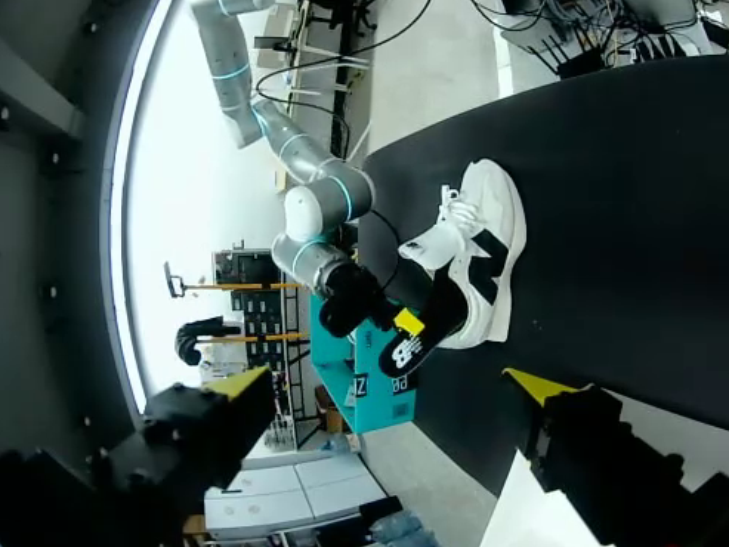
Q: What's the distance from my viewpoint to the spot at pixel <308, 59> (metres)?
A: 2.892 metres
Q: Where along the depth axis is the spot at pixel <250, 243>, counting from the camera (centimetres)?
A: 322.4 centimetres
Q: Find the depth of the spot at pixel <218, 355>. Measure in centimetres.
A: 323.4 centimetres
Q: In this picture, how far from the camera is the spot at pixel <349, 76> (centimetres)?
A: 316.6 centimetres
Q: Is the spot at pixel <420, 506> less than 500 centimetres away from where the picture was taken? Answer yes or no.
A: yes
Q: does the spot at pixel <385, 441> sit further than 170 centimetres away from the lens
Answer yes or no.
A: yes
